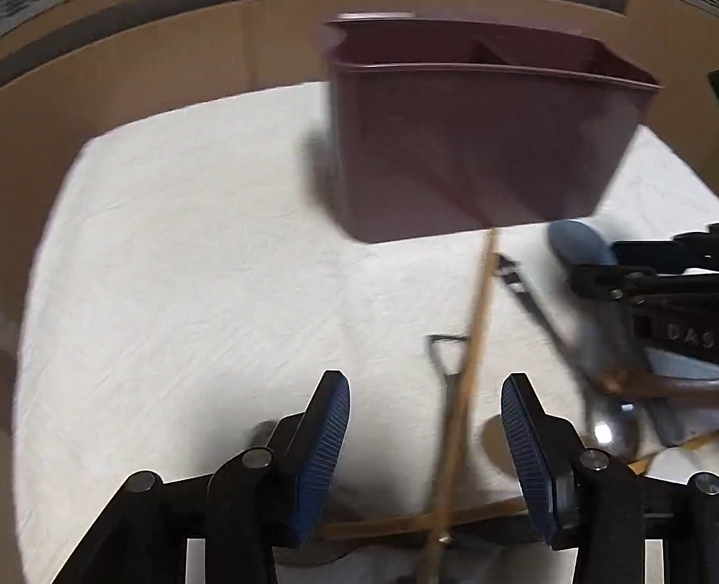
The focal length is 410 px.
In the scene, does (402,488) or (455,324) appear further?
(455,324)

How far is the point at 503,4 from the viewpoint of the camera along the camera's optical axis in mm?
320

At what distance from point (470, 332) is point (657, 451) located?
112mm

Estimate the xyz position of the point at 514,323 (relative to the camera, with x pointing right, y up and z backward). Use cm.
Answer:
(7.6, -1.6, -18.9)

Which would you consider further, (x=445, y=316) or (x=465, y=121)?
(x=445, y=316)

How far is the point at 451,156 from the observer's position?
0.180 metres

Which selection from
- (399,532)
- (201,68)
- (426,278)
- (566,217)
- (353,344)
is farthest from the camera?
(201,68)

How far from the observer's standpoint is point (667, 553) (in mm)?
48

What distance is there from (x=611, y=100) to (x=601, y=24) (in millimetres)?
328

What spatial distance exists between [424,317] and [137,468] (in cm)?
15.5

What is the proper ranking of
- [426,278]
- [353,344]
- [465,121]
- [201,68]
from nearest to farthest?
[465,121]
[353,344]
[426,278]
[201,68]

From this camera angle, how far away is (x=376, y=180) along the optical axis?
18.6 centimetres

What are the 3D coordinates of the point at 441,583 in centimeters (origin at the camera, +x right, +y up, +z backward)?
(2.6, -10.9, -12.0)

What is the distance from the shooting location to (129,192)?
25.7cm

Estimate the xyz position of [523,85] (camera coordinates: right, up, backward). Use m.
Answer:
(0.069, 0.091, -0.149)

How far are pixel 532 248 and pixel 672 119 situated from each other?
21.95 inches

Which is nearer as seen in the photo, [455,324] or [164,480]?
[164,480]

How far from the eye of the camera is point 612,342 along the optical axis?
17.9 cm

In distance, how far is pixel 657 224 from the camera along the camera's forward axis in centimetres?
23.1

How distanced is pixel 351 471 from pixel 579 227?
7.74 inches

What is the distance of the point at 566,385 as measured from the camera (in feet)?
0.549

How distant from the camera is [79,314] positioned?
0.642 feet

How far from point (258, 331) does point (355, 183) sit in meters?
0.084
